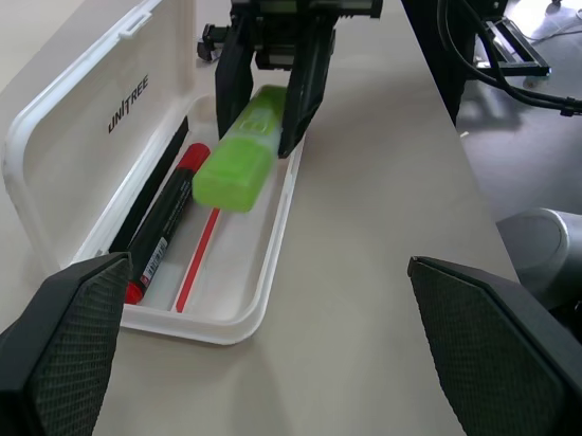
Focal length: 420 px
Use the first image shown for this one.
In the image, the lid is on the left.
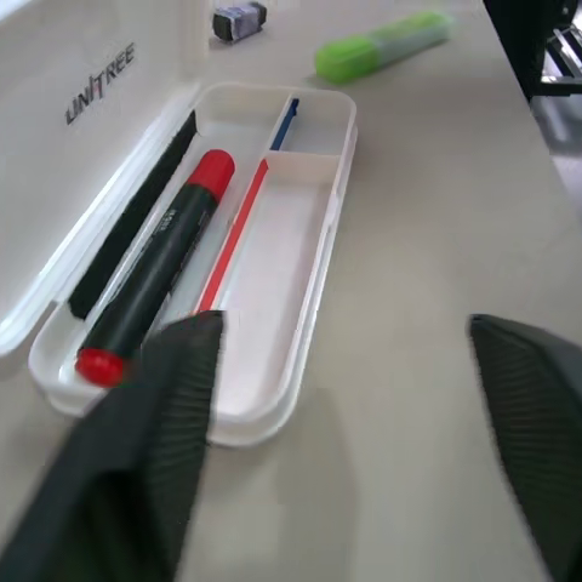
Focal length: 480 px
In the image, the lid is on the left.
